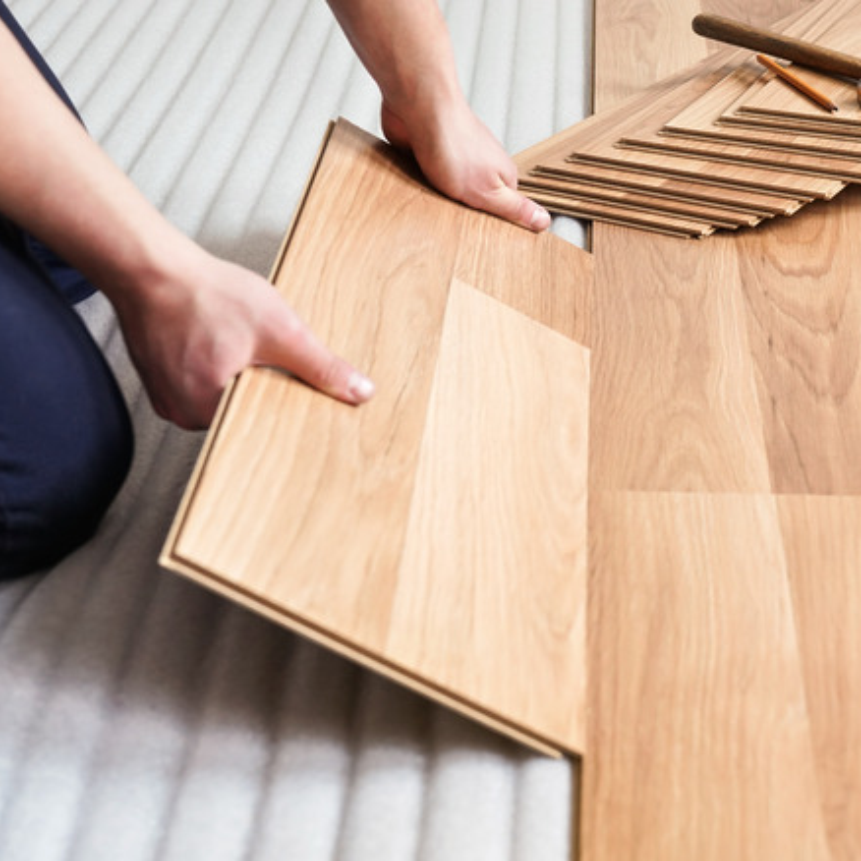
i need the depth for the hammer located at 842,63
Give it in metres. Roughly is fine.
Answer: 2.02 m from the camera.
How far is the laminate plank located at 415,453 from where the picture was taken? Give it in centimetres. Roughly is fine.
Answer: The laminate plank located at 415,453 sits about 142 cm away.
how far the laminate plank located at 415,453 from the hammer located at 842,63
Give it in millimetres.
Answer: Around 811 mm, point to point.
